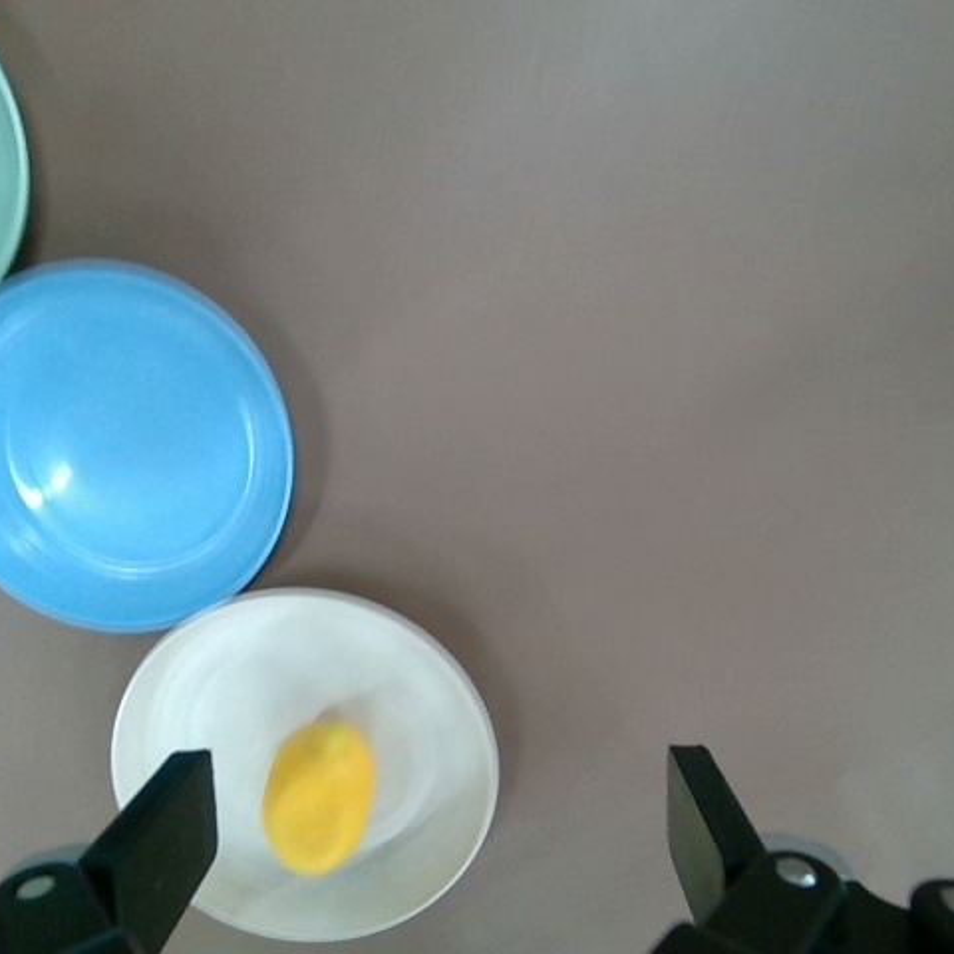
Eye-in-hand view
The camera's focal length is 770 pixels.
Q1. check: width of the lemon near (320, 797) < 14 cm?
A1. yes

